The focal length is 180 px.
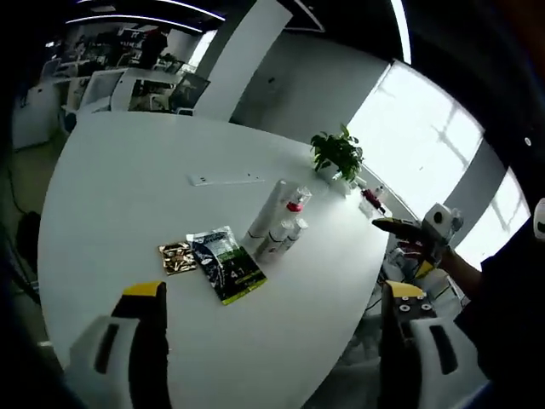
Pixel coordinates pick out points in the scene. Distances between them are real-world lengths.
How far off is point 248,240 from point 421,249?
392 mm

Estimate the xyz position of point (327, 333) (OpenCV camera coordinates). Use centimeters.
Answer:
(11.6, 28.9, 31.4)

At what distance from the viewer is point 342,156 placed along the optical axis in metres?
1.008

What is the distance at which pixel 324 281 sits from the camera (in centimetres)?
44.3

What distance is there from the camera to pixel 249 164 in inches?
28.99

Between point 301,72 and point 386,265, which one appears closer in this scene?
point 386,265

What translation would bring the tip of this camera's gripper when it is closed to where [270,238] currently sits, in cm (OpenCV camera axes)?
(-0.8, 1.6, 22.6)

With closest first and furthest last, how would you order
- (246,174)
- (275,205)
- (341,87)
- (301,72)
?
1. (275,205)
2. (246,174)
3. (341,87)
4. (301,72)

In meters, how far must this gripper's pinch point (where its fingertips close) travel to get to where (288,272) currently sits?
0.309

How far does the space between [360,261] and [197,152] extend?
0.743 meters

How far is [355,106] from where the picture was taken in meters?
2.184

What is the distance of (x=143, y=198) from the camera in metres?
0.340

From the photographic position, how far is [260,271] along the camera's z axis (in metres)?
0.369

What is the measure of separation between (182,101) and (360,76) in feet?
8.273

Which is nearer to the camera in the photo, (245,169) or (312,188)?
(245,169)

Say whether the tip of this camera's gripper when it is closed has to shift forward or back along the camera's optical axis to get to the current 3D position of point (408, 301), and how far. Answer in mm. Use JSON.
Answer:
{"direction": "back", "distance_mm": 52}

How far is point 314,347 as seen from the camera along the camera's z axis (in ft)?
0.905

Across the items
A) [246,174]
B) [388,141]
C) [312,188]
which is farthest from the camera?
[388,141]

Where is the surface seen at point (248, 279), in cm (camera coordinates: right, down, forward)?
(-5.5, 15.2, 33.8)

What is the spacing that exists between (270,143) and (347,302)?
3.328 ft

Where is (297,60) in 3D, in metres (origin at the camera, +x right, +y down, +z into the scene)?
(0.406, -2.662, 2.510)

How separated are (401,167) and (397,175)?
0.137 meters

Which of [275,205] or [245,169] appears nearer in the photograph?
[275,205]

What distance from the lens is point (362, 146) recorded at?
2291 millimetres

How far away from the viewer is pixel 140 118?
576 millimetres

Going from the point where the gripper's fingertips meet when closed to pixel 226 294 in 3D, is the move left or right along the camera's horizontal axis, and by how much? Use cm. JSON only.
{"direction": "left", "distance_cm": 8.8}

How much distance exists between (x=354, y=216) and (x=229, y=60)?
105.28 inches
